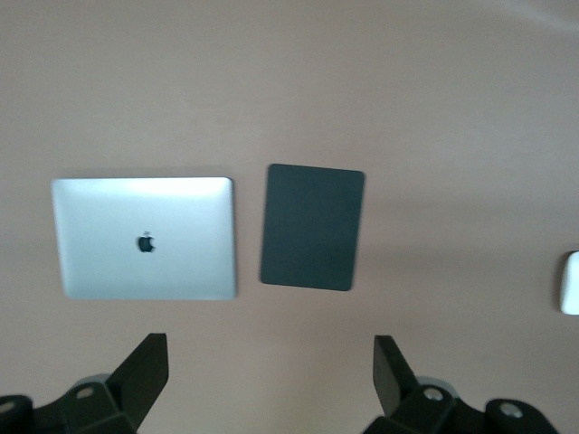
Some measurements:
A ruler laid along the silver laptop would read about 0.310 m.
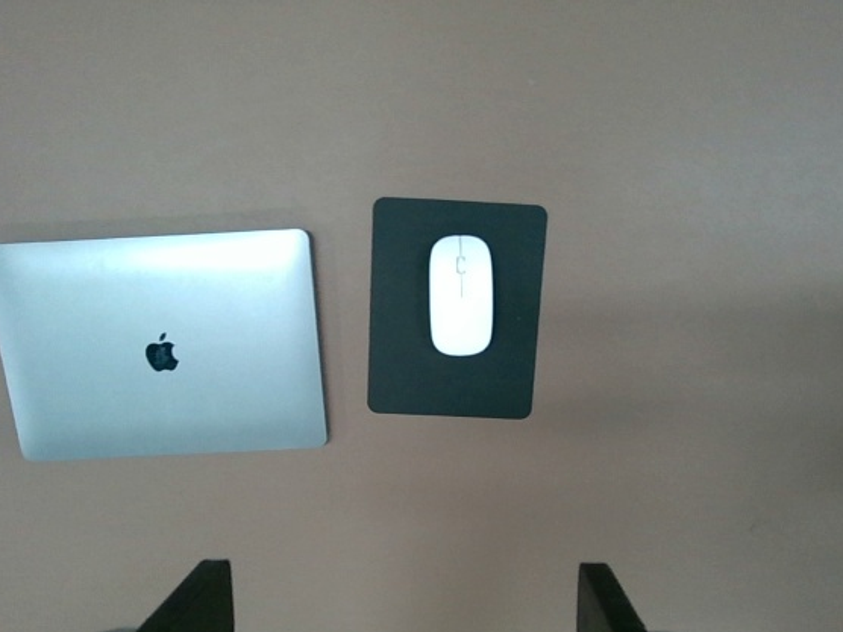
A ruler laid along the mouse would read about 0.112 m.
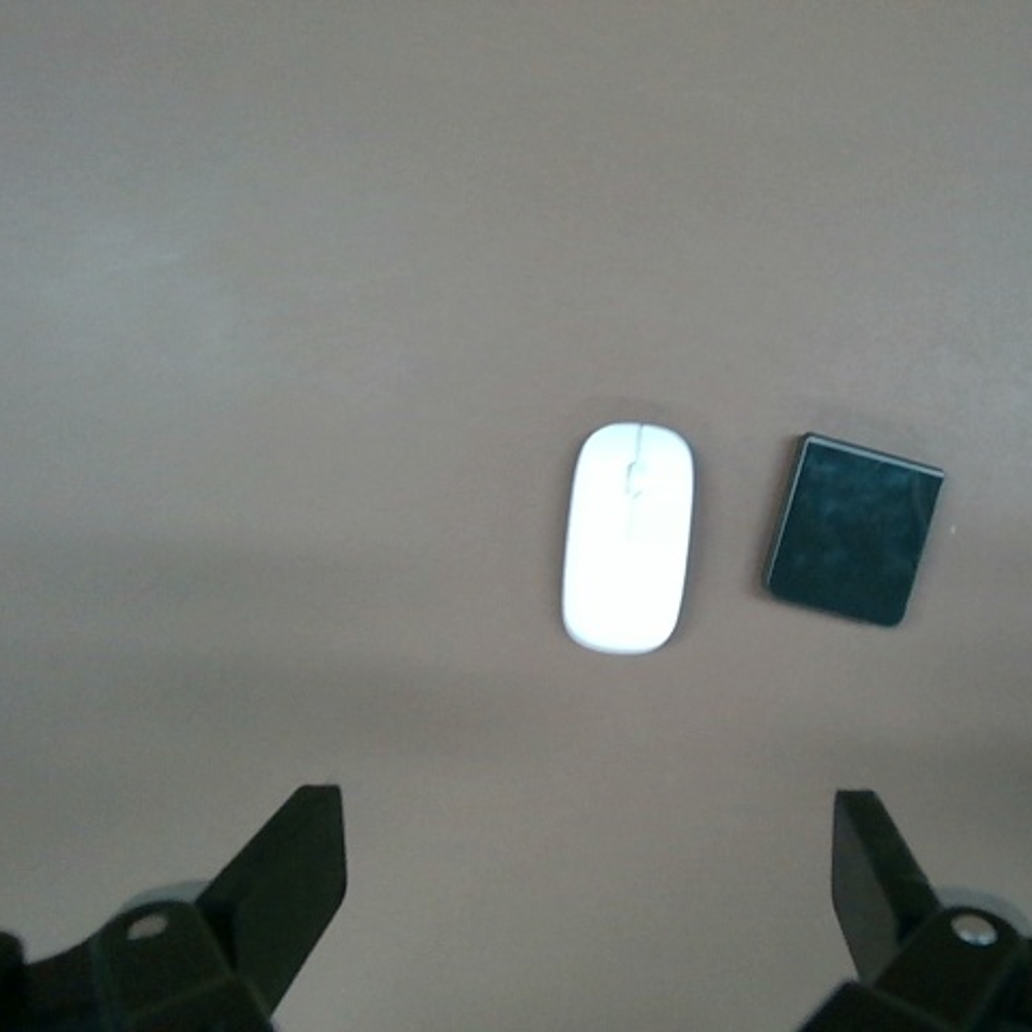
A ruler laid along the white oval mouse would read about 0.110 m.
